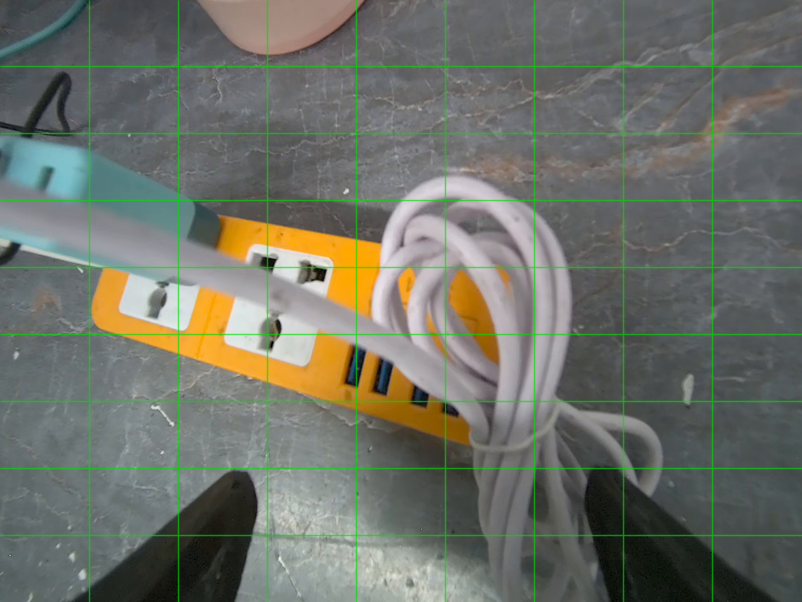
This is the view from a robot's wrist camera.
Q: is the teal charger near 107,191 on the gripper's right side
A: No
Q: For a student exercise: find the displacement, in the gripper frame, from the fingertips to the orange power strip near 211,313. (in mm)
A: Left 71 mm, up 24 mm, forward 45 mm
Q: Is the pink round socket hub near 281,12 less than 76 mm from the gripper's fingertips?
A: No
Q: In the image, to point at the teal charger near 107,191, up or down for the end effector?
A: Up
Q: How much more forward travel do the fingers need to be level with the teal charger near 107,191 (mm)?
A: 31 mm
